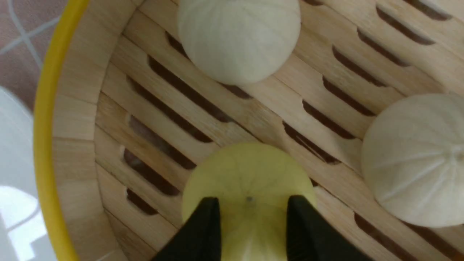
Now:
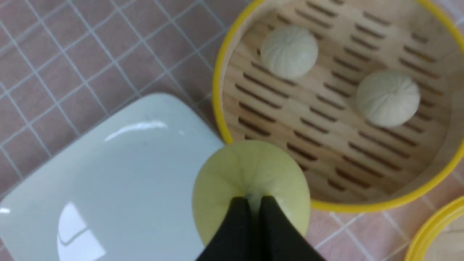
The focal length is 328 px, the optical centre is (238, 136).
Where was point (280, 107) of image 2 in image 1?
[209, 140]
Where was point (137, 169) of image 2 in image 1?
out of view
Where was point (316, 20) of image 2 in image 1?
out of view
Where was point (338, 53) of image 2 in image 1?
[343, 41]
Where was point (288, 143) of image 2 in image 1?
hidden
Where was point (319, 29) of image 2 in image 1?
out of view
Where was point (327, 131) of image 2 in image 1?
hidden
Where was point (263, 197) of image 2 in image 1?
on the gripper
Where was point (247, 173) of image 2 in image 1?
moved
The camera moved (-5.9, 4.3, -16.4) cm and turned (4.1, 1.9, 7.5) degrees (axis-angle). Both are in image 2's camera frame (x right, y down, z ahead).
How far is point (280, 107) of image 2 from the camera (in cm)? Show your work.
Same point in image 1: (209, 140)
Lens distortion: small
With the camera's turn undone = (209, 140) rotated by (-4.1, -1.9, -7.5) degrees = (200, 168)
Shift in x = 200 - 280 = -80 px
Pixels from centre = 200 - 238 = -38 px
Depth = (focal length * move right - pixels from centre * move ahead) / shift = (328 * (-5.9) - (-38) * (-16.4)) / (-80) = (-1935.2 - 623.2) / (-80) = -2558.4 / (-80) = 32.0 cm
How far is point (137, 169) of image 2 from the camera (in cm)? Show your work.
Same point in image 1: out of view, so can't triangulate
Depth by eye ≈ 34.8 cm
